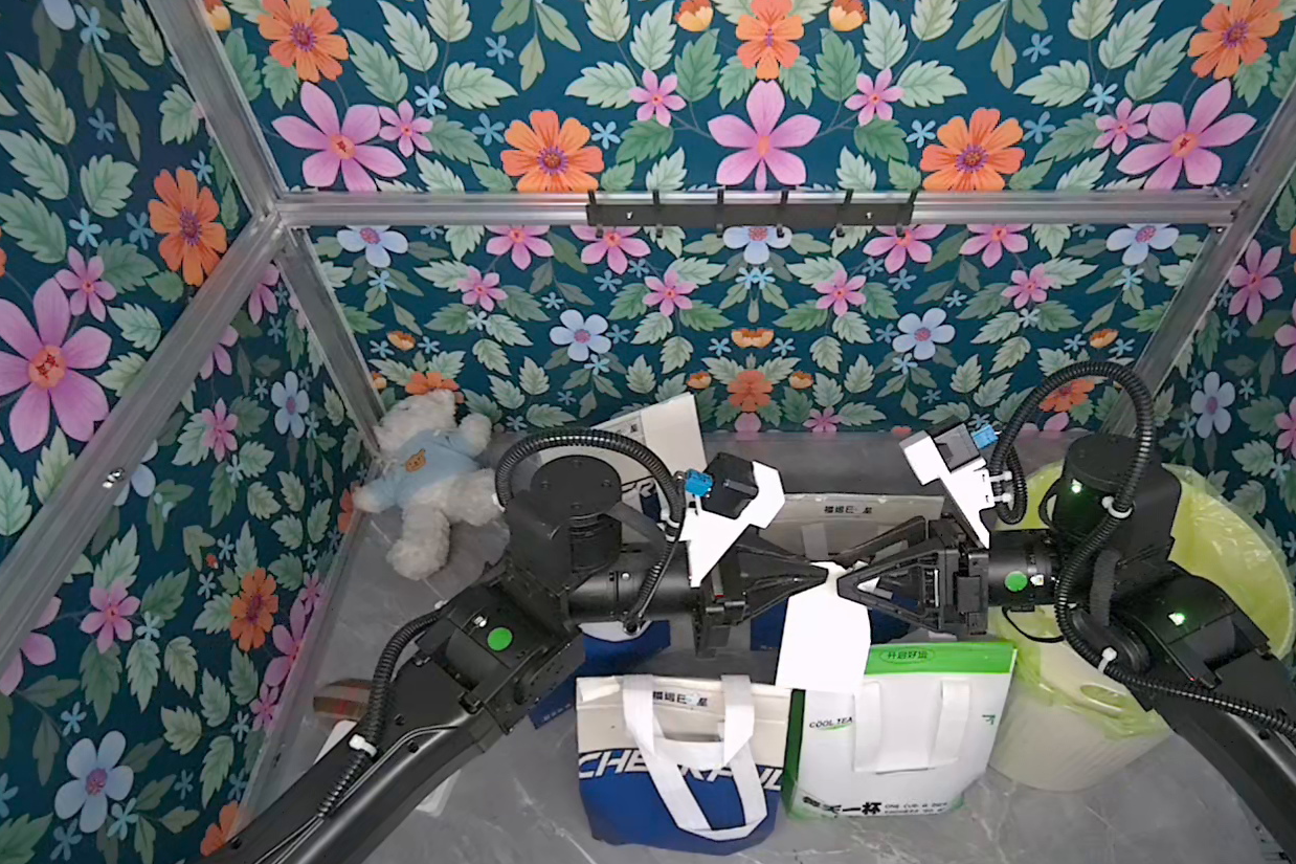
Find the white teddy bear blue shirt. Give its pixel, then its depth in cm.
(427, 469), 107.1 cm
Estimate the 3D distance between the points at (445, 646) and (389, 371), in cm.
81.4
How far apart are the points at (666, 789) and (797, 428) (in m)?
0.704
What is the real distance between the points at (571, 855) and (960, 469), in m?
0.602
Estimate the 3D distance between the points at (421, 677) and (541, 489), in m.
0.136
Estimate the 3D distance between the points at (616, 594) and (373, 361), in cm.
81.7
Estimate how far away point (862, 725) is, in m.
0.732
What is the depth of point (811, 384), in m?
1.189
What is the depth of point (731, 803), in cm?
71.2
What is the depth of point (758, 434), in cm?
126.3
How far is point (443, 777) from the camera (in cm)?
46.7
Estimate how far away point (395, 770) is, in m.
0.435
